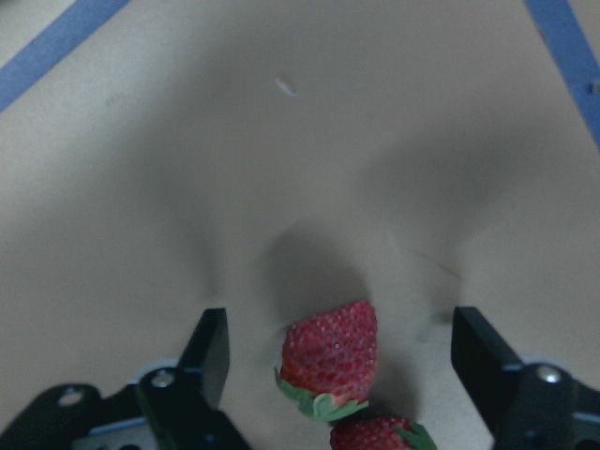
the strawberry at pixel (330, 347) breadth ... 0.029m
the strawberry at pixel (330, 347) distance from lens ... 0.134m
